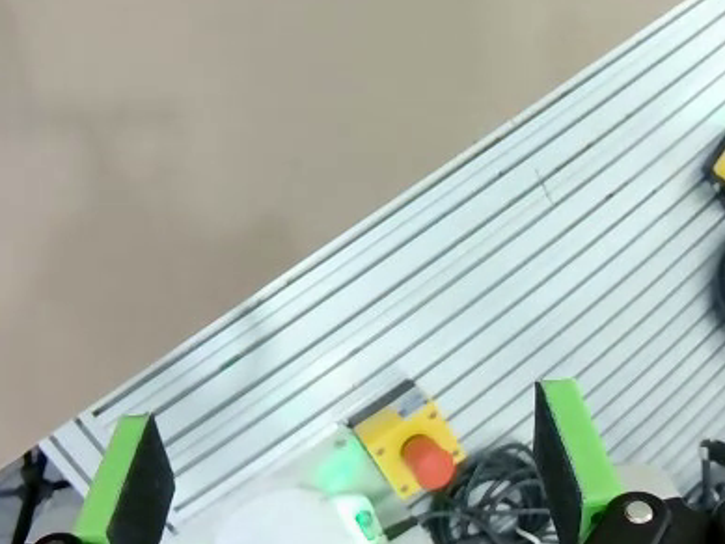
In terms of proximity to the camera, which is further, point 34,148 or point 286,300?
point 286,300

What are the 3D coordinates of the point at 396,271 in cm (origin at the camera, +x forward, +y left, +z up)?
(61.9, -3.1, 0.1)

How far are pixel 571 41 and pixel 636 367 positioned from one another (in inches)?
16.58

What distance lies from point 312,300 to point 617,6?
0.361m

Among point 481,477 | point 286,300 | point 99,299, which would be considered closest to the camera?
point 99,299

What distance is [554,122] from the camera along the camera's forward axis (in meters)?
0.641

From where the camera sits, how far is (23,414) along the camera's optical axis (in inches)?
15.98

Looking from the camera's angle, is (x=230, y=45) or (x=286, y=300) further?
(x=286, y=300)

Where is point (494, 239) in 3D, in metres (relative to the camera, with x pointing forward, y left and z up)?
(0.645, -0.128, 0.031)

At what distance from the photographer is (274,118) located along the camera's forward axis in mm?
420

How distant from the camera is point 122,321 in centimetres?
41.5

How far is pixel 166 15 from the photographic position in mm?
385

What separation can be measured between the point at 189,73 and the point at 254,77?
41 millimetres

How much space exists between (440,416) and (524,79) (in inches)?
12.05

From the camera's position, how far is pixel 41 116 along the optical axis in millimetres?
373

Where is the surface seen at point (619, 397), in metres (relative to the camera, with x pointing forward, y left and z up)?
(0.741, -0.297, -0.149)

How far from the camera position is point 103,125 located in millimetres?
387

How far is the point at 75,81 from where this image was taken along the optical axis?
1.231 ft

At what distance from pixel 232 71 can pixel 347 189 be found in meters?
0.108

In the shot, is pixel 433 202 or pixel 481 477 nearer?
pixel 433 202

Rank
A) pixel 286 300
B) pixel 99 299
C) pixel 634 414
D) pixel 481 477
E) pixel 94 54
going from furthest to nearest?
pixel 634 414, pixel 481 477, pixel 286 300, pixel 99 299, pixel 94 54

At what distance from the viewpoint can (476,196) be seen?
62.9 centimetres

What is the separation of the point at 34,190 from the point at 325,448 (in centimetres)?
36.8
